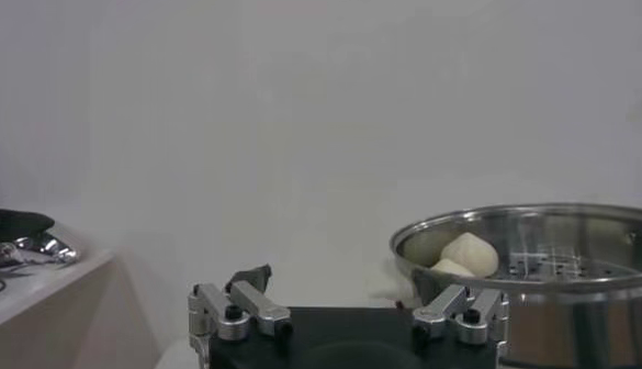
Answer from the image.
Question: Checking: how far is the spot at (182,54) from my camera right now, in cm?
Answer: Around 64.1 centimeters.

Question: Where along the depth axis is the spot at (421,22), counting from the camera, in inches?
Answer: Around 25.5 inches.

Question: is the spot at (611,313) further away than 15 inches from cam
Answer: Nope.

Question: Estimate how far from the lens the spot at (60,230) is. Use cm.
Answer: Around 66.4 centimeters.

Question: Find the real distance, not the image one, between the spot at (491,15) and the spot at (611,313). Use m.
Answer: Around 0.576 meters.

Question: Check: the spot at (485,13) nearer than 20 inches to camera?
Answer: Nope.

